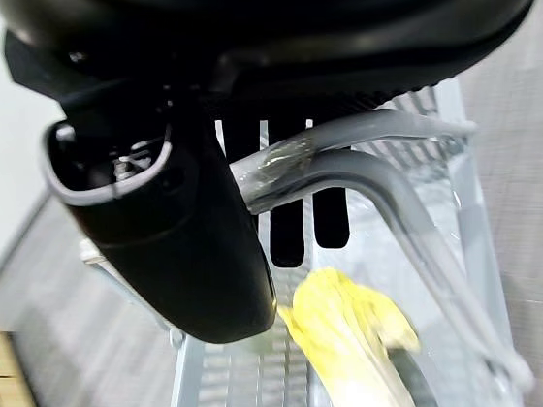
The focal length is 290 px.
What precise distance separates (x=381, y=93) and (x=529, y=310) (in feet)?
2.095

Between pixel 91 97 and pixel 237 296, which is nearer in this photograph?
pixel 91 97

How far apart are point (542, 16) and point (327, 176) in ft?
3.263

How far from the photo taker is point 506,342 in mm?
176

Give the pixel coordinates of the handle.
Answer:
[342, 161]

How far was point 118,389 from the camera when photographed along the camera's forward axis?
98.2 centimetres

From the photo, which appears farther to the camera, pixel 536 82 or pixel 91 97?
pixel 536 82

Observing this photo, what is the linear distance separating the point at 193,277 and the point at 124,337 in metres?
1.274

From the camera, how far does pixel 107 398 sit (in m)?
0.993

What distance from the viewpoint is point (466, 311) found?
0.443ft

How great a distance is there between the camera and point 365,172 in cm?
9.6

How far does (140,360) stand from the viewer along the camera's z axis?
989 mm

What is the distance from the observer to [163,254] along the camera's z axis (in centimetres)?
6.0

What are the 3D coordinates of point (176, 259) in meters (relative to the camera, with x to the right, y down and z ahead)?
(-0.020, 0.012, 0.061)

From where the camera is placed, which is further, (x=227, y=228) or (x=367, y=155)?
(x=367, y=155)

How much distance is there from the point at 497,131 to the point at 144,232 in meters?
0.817

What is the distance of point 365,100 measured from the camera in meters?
0.070

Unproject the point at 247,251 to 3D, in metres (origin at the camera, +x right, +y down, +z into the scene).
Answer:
(-0.006, 0.012, 0.071)
